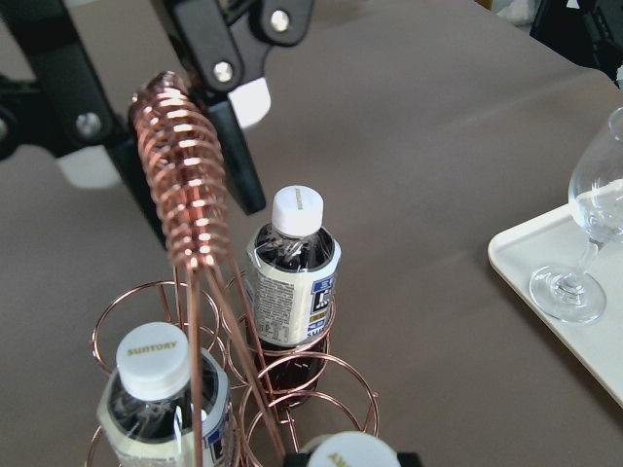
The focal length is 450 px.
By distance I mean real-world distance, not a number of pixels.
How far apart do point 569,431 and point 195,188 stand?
38.9 centimetres

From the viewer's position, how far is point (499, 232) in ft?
1.665

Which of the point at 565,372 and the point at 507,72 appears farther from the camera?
the point at 507,72

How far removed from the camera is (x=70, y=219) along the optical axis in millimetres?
591

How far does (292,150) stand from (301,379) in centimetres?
36.4

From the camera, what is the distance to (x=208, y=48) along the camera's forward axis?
10.6 centimetres

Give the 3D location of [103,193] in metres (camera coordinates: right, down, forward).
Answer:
(-0.287, -0.053, 0.618)

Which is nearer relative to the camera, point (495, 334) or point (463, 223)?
point (495, 334)

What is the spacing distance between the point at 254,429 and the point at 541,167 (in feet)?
1.508

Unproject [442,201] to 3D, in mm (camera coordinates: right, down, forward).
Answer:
(157, -37, 546)

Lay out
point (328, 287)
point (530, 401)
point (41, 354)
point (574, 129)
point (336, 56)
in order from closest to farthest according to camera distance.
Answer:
point (328, 287)
point (530, 401)
point (41, 354)
point (574, 129)
point (336, 56)

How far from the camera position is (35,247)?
0.563 meters

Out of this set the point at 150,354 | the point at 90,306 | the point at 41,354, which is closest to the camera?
the point at 150,354

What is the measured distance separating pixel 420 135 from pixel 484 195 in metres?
0.140

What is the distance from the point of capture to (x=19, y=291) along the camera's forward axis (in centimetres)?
51.8

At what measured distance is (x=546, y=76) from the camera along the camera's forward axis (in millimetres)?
703

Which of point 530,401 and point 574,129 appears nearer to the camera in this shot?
point 530,401

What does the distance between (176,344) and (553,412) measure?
32.7 centimetres

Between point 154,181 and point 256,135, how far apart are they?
585 mm

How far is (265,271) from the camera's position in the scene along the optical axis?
11.20 inches

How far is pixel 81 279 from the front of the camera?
0.520m

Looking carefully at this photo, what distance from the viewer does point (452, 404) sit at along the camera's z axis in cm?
38.7

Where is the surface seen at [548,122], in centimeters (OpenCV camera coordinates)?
(32.9, -15.4, 62.7)
